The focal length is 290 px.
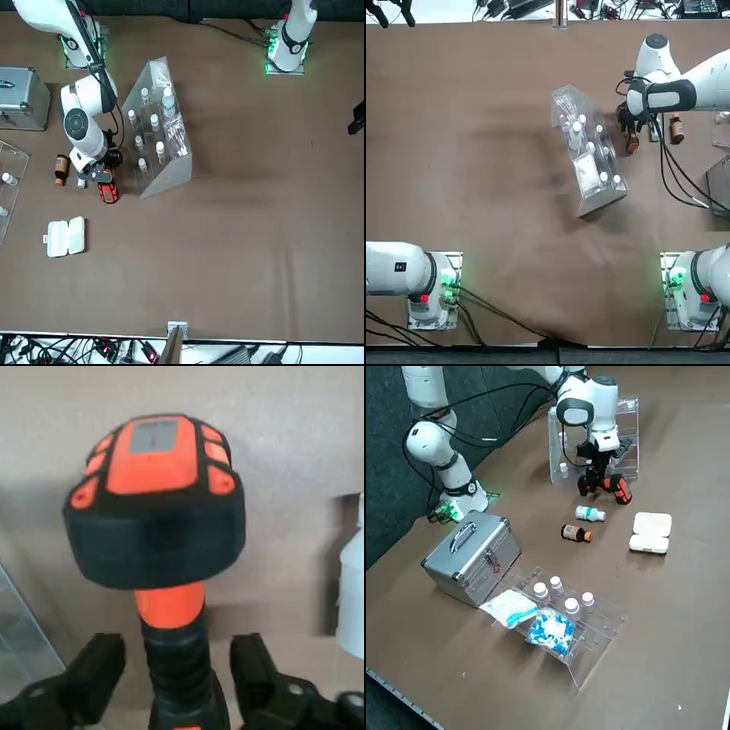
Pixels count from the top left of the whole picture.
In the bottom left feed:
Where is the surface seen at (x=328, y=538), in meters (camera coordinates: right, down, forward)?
(0.098, -0.006, 0.190)

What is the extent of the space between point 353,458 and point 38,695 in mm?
201

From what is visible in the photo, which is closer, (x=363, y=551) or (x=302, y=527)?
(x=363, y=551)

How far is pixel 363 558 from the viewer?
0.16 m

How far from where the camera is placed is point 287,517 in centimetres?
18.6

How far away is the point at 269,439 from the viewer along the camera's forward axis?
0.571ft

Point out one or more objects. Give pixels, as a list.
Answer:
- orange-and-black barcode scanner (155,511)

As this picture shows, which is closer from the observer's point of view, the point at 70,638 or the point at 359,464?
the point at 359,464

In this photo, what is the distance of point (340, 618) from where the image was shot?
185 millimetres

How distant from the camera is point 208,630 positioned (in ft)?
0.68

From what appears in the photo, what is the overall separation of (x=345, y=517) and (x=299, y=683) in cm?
13.0

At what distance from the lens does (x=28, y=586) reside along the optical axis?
201 mm

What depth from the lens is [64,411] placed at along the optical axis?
0.563 feet

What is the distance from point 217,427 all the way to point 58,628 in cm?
17.1

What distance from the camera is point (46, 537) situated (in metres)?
0.19

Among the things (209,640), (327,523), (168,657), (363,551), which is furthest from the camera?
(209,640)

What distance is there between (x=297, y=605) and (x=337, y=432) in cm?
11.6

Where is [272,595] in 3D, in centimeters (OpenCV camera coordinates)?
(6.3, 3.3, 20.1)
